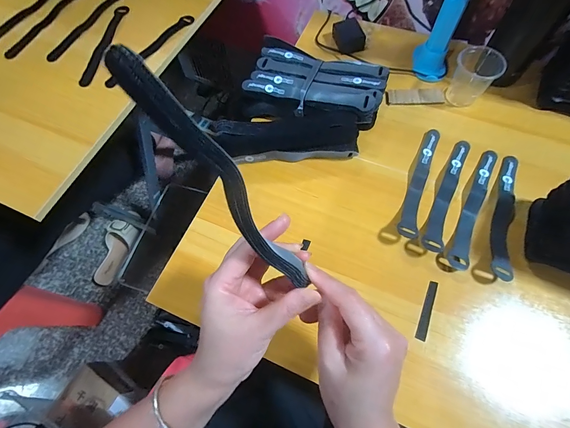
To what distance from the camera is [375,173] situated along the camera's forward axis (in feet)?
1.462

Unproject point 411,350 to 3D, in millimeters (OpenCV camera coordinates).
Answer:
(143, 155, 348)

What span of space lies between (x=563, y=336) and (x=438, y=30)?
0.470 m

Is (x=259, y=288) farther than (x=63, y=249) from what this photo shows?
No

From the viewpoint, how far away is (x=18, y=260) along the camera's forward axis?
1.895ft

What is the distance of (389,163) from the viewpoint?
463 millimetres

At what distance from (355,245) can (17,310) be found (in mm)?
709

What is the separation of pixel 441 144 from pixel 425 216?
13.5 cm

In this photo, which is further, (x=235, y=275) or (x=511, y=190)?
(x=511, y=190)

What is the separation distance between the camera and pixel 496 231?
406 millimetres

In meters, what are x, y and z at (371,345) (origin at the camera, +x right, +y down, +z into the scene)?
(0.059, 0.090, 0.211)

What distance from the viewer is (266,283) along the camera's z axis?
27.3 centimetres

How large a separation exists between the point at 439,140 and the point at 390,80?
0.145 m

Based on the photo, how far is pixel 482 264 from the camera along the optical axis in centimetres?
38.3

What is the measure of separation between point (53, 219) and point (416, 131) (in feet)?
2.273

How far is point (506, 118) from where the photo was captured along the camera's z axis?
51.7 cm

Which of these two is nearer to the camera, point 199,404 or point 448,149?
point 199,404

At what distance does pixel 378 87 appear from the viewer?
472 mm

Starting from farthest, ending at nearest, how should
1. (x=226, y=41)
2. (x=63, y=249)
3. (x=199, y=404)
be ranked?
(x=226, y=41), (x=63, y=249), (x=199, y=404)

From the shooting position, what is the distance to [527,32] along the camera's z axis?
0.467m

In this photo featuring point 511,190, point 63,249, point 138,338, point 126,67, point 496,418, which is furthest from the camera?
point 63,249

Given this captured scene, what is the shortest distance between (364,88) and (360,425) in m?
0.433

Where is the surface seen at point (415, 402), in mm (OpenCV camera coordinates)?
(141, 204, 332)
